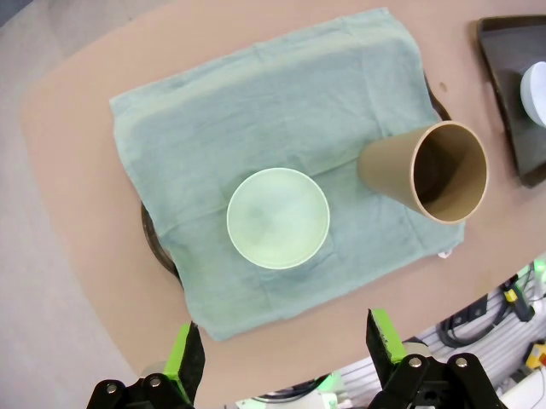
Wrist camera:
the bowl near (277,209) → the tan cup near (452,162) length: 0.204 metres
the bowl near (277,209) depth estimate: 0.359 metres
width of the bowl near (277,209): 0.116 metres
